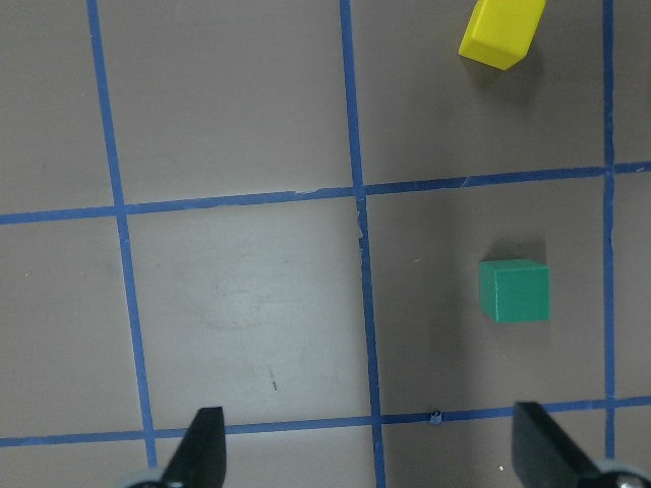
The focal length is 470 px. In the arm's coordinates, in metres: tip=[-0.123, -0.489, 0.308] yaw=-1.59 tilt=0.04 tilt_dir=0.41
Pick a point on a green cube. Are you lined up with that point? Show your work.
Green cube: at (514, 285)
Where the gripper would land: (348, 279)
Error right in the picture ≈ 0.146 m
Error up in the picture ≈ 0.000 m
Picture right, in the arm's axes = (cos(yaw), sin(yaw)) = (cos(-1.59), sin(-1.59)) = (-0.019, -1.000)
Picture up, in the arm's axes = (-sin(yaw), cos(yaw)) = (1.000, -0.019)
Move = error right × picture right + error up × picture up = 0.146 × (-0.019, -1.000) + 0.000 × (1.000, -0.019) = (-0.003, -0.146) m
Target = tip + move = (-0.123, -0.489) + (-0.003, -0.146) = (-0.126, -0.635) m
Length of the move = √((-0.003)² + (-0.146)²) = 0.146 m
Lined up (within 0.02 m)? 0.146 ≥ 0.02, so no
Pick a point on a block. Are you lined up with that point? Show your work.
Block: at (500, 31)
Where the gripper would land: (348, 279)
Error right in the picture ≈ 0.131 m
Error up in the picture ≈ 0.216 m
Picture right, in the arm's axes = (cos(yaw), sin(yaw)) = (cos(-1.59), sin(-1.59)) = (-0.019, -1.000)
Picture up, in the arm's axes = (-sin(yaw), cos(yaw)) = (1.000, -0.019)
Move = error right × picture right + error up × picture up = 0.131 × (-0.019, -1.000) + 0.216 × (1.000, -0.019) = (0.214, -0.135) m
Target = tip + move = (-0.123, -0.489) + (0.214, -0.135) = (0.091, -0.624) m
Length of the move = √(0.214² + (-0.135)²) = 0.253 m
Lined up (within 0.02 m)? 0.253 ≥ 0.02, so no
